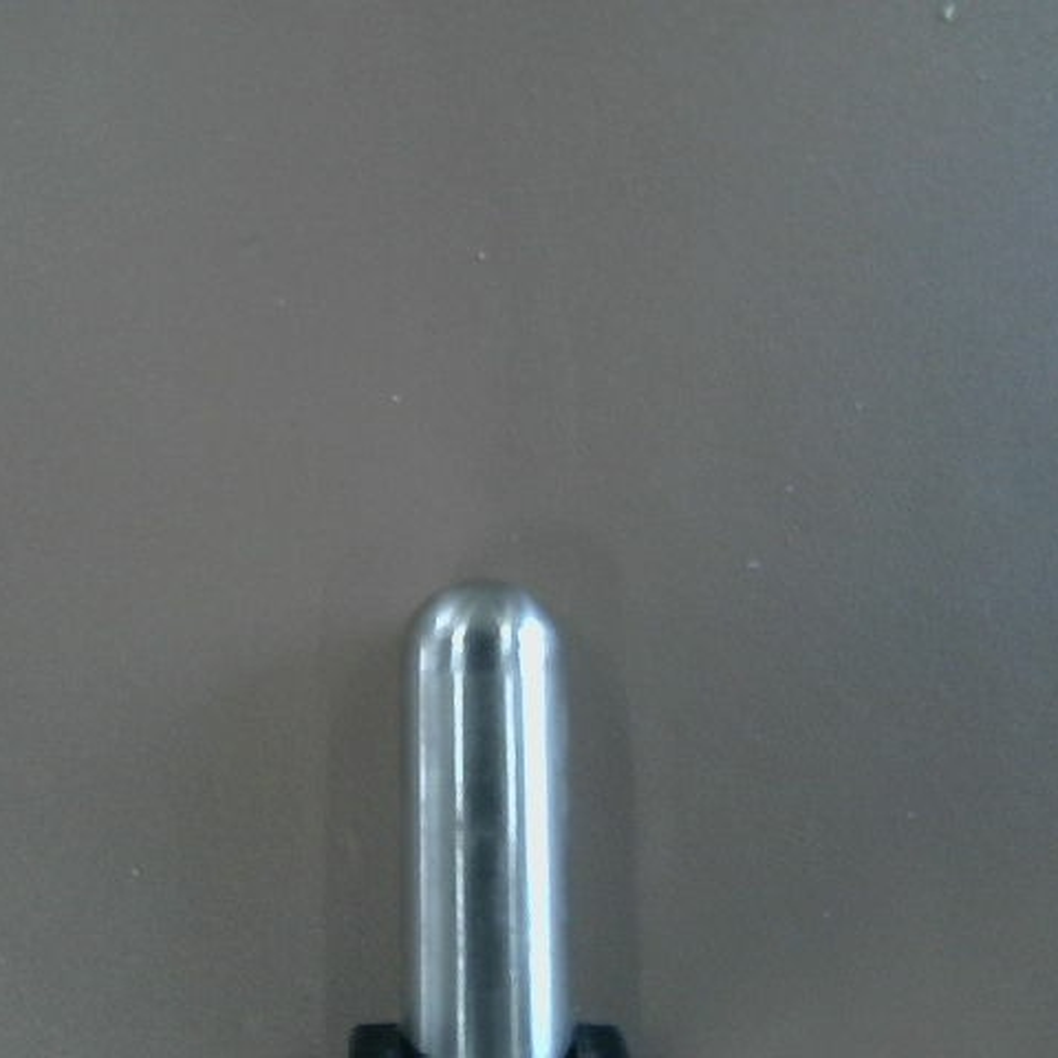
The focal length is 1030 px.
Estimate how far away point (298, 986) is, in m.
0.162
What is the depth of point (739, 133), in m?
0.166
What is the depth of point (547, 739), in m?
0.147
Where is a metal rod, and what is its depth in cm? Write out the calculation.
Location: (486, 710)
Edge pixels: (406, 819), (563, 819)
Size in pixels = 563 - 406 = 157 px
Actual size ≈ 2.3 cm
Distance = focal length × actual size / size in pixels = 1030 × 2.3 / 157 = 15.1 cm
